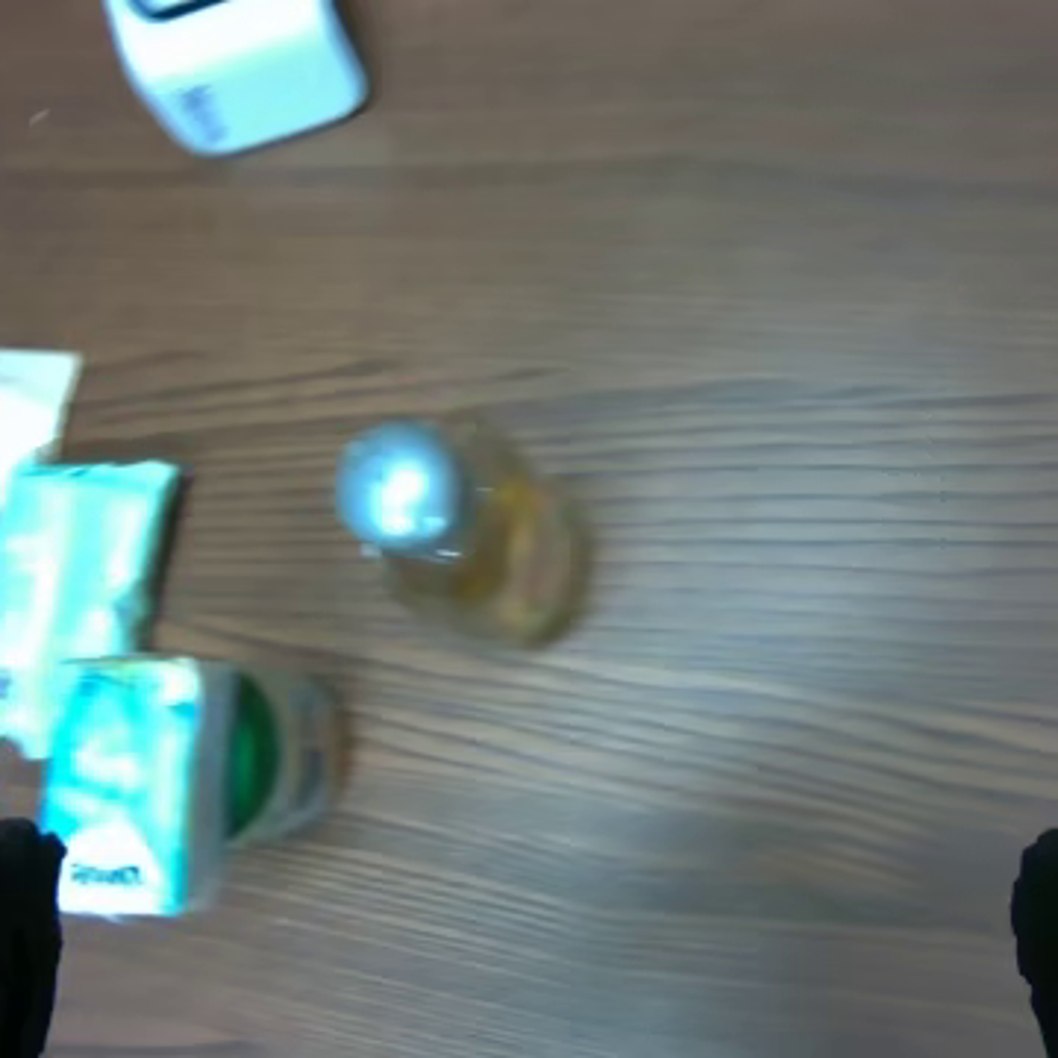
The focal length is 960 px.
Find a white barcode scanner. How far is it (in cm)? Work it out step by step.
Position in the image: (248, 74)
Edges: (130, 77), (362, 77)
Size in pixels = 362 - 130 = 232 px
Real size ≈ 9.7 cm
Depth = focal length * real size / size in pixels = 960 * 9.7 / 232 = 40.1 cm
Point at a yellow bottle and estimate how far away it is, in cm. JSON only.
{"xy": [468, 527], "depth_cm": 24.7}
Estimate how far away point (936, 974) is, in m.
0.33
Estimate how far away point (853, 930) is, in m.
0.34
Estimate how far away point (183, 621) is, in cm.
41.1
